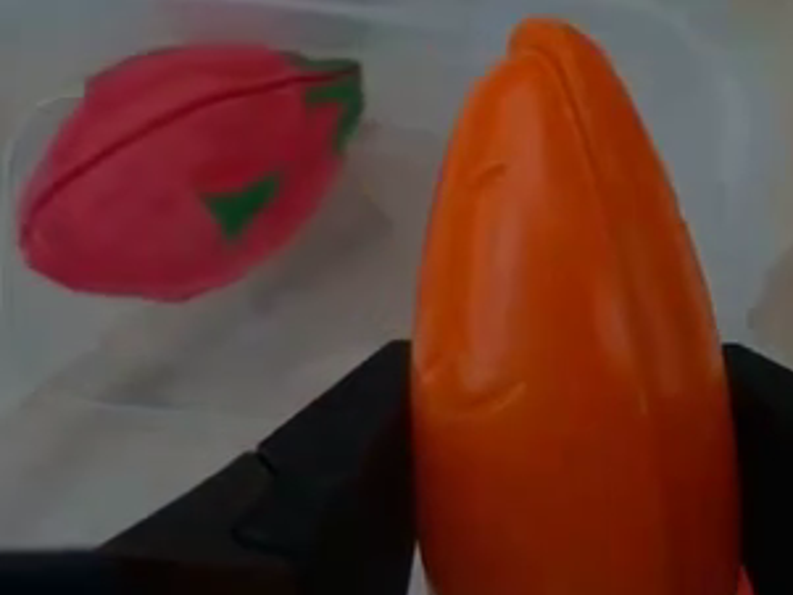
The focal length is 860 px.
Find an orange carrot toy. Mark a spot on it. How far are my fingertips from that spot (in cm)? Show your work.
Where the fingertips would meet: at (570, 390), depth: about 11.0 cm
Orange carrot toy: at (562, 288), depth: about 8.0 cm
Forward = object depth - fingertip depth = 8.0 - 11.0 = -3.0 cm
Right of the fingertips: about -0.3 cm
Down from the fingertips: about -1.5 cm
Distance = sqrt(forward^2 + right^2 + down^2) = sqrt((-3.0)^2 + (-0.3)^2 + (-1.5)^2) = 3.4 cm
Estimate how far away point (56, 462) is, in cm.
21.0
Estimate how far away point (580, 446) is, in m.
0.080
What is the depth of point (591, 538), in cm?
8.0
